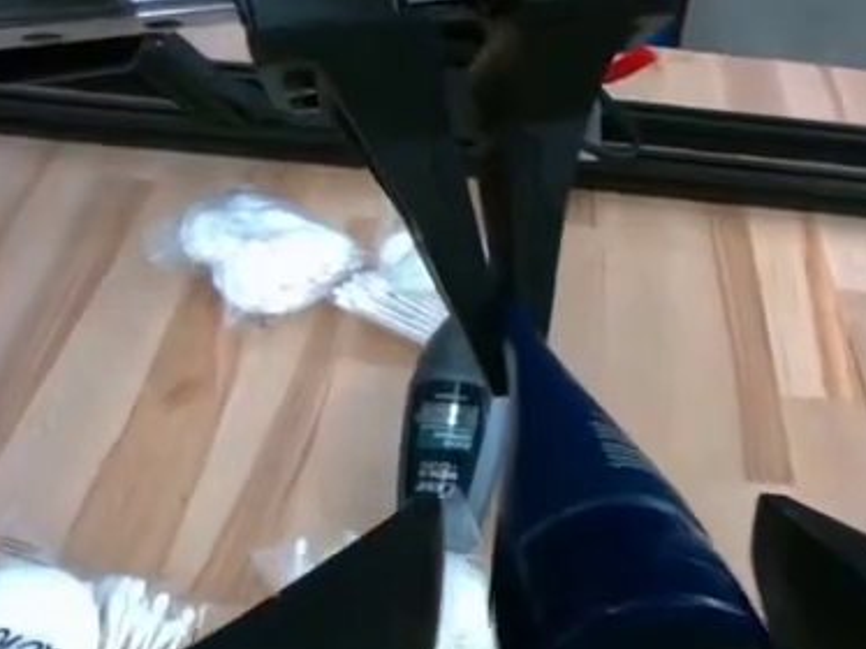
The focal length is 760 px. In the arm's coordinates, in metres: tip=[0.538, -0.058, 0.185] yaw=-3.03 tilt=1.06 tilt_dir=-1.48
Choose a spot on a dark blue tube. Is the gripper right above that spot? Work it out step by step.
Dark blue tube: at (635, 647)
Where the gripper would land: (615, 539)
Offset right in the image: about -0.003 m
Offset up in the image: about -0.028 m
Image right, in the arm's axes = (cos(yaw), sin(yaw)) = (cos(-3.03), sin(-3.03)) = (-0.994, -0.111)
Image up, in the arm's axes = (-sin(yaw), cos(yaw)) = (0.111, -0.994)
Move = offset right * image right + offset up * image up = -0.003 * (-0.994, -0.111) + (-0.028) * (0.111, -0.994) = (0.000, 0.028) m
New position = tip + move = (0.538, -0.058) + (0.000, 0.028) = (0.538, -0.030) m
Distance to move = sqrt(0.000^2 + 0.028^2) = 0.028 m
Lined up (within 0.02 m)? 0.028 >= 0.02, so no
